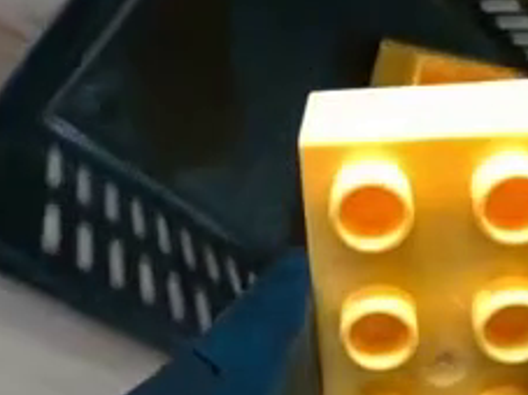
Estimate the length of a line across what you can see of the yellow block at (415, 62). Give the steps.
Actual span ≈ 2.8 cm
Endpoints: (375, 62), (489, 62)
Span in the image = 489 - 375 = 114 px
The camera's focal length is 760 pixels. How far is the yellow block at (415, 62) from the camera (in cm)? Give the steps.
Distance from the camera = focal length · actual span / span in the image = 760 · 2.8 / 114 = 18.7 cm
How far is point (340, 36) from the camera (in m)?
0.190
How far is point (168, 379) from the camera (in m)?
0.068
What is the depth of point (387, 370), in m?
0.093
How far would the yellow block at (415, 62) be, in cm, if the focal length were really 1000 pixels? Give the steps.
Distance from the camera = focal length · actual span / span in the image = 1000 · 2.8 / 114 = 24.6 cm
